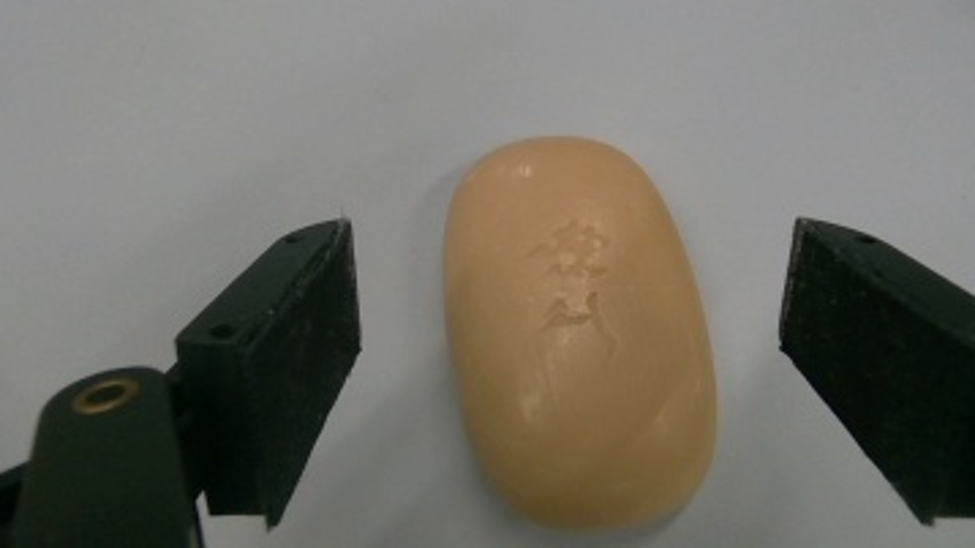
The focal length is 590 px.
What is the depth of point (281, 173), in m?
0.17
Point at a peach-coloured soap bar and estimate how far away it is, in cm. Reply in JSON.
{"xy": [576, 328], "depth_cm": 12.2}
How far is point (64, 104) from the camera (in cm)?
17.8
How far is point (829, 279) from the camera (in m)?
0.09
